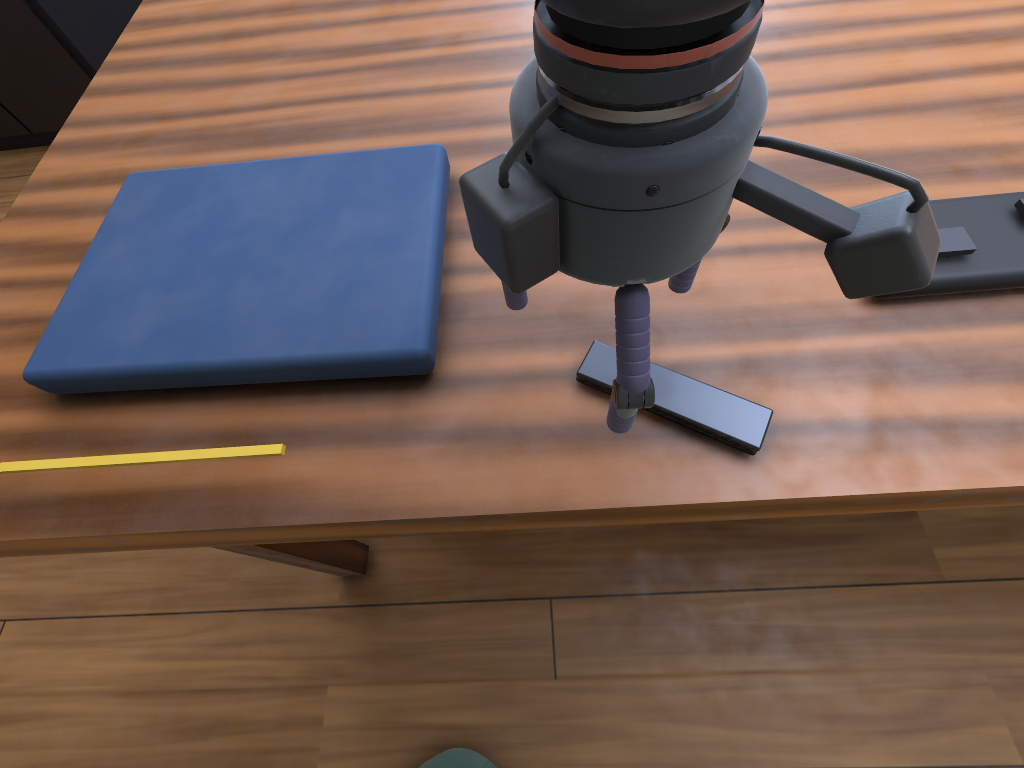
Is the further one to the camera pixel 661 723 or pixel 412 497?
pixel 661 723

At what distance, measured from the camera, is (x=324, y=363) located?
32.0 cm

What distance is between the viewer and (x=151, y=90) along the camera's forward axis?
550 millimetres

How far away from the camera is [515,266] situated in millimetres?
163

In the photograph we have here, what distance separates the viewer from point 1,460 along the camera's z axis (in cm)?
34.0

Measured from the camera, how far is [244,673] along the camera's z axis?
3.106 ft

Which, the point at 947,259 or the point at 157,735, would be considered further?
the point at 157,735

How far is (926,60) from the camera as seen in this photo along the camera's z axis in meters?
0.44

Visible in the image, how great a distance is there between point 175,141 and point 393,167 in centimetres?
28.4

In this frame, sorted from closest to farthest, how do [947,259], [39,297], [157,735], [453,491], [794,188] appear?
[794,188]
[453,491]
[947,259]
[39,297]
[157,735]

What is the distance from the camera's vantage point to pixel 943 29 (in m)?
0.46

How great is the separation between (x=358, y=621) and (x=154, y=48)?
995 mm

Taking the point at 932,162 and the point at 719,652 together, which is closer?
the point at 932,162

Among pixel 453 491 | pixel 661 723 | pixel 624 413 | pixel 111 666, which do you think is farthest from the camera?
pixel 111 666

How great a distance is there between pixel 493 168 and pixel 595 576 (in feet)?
3.11

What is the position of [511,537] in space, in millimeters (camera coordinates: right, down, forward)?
(-1, 331, 1017)

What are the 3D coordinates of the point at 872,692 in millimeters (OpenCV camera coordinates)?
(639, 547, 836)

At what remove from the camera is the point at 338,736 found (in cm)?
88.3

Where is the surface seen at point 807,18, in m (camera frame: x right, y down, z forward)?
(0.307, -0.380, 0.491)

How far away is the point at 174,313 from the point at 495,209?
314 millimetres

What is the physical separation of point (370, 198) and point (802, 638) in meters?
1.04

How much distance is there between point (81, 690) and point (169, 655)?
18.1 cm

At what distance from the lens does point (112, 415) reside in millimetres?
349
